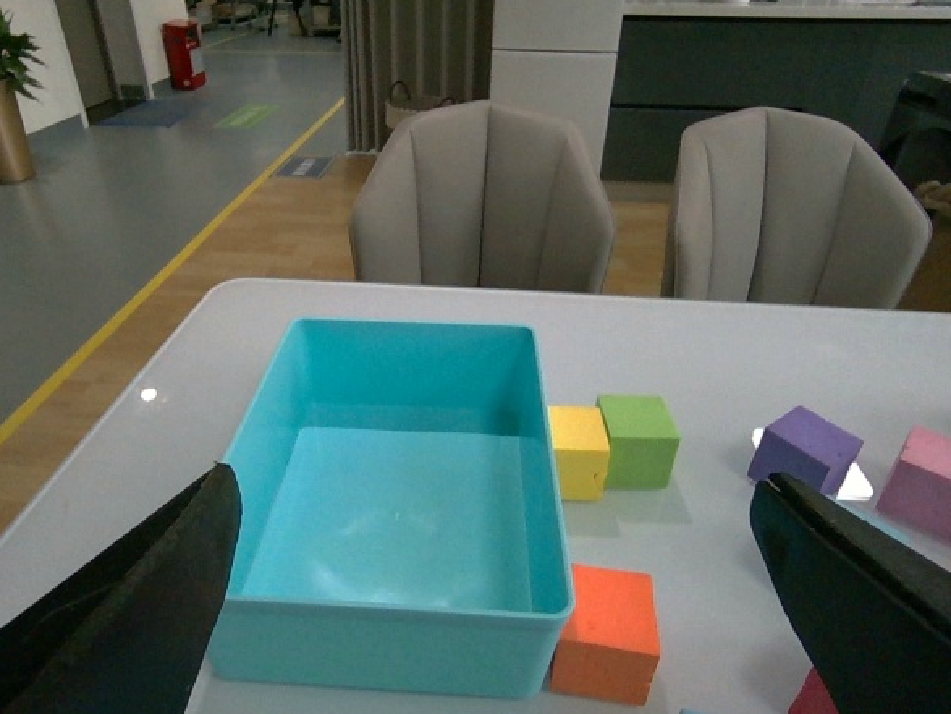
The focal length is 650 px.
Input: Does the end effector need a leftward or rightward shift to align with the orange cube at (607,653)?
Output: Right
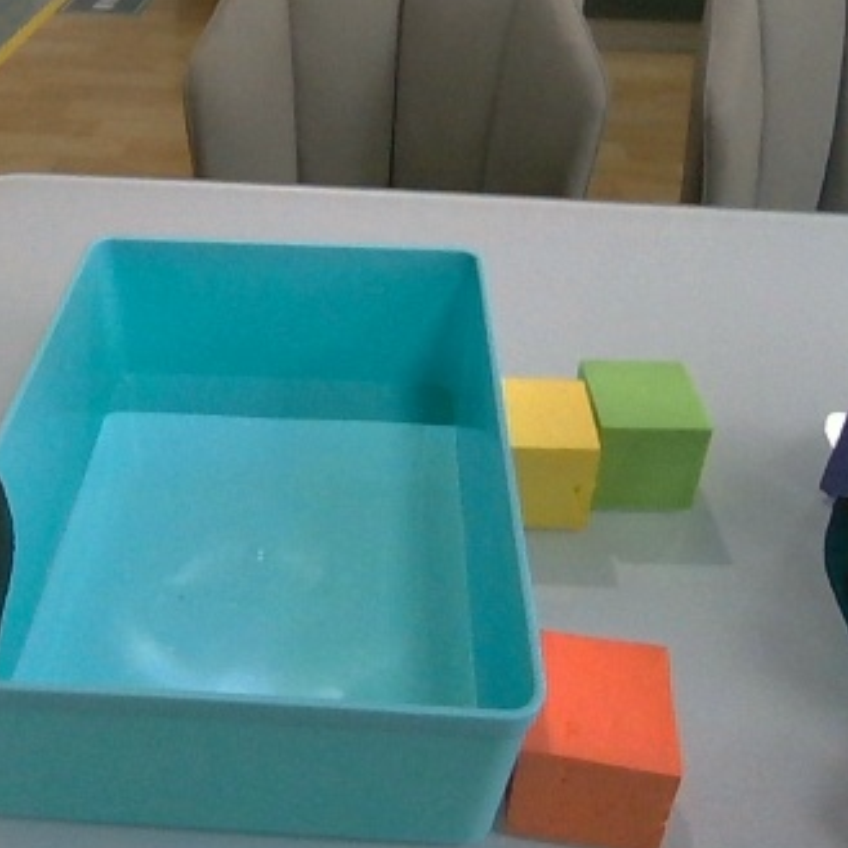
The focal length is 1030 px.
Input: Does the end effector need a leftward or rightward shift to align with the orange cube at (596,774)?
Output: Right
